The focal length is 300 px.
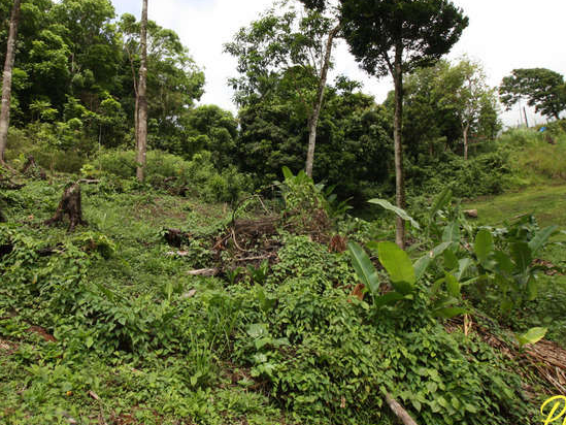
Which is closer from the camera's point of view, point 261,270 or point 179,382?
point 179,382

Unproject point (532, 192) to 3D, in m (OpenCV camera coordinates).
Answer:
(8.46, -0.78, 11.31)

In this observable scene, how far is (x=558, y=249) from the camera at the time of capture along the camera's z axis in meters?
5.73

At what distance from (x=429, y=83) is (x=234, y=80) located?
1142 cm

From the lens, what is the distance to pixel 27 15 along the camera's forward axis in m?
12.8

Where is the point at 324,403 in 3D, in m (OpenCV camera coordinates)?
(0.25, 1.28, 2.18)

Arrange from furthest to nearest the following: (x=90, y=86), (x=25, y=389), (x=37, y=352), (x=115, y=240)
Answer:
(x=90, y=86) > (x=115, y=240) > (x=37, y=352) > (x=25, y=389)

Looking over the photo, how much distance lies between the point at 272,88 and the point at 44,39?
12357mm

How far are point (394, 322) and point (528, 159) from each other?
15.1m

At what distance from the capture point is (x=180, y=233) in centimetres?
539

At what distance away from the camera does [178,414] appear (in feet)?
5.98

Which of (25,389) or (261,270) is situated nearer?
(25,389)

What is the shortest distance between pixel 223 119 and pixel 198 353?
1368 cm

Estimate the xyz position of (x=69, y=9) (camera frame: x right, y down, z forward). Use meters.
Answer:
(-12.92, -12.20, 16.01)

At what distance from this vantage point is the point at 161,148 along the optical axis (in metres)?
17.0

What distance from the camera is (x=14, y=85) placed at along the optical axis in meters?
11.9

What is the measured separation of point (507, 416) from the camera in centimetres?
227

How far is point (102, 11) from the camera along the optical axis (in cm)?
1672

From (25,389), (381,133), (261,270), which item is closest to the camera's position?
(25,389)

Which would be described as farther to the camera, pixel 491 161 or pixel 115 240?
pixel 491 161

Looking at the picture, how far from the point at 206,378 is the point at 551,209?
29.1ft

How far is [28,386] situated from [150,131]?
18.6 m

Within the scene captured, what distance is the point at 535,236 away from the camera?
3649 millimetres
